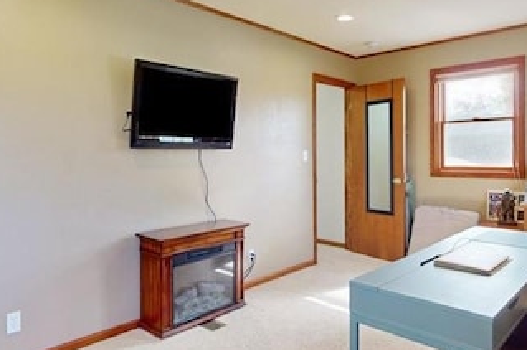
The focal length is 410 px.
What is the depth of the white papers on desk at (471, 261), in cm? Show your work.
Edge pixels: (434, 263), (509, 256)
True size: about 33.8 cm
Apparent size = sqrt((509 - 434)^2 + (263 - 256)^2) = 75 px
Distance = focal length * true size / apparent size = 410 * 33.8 / 75 = 184.8 cm
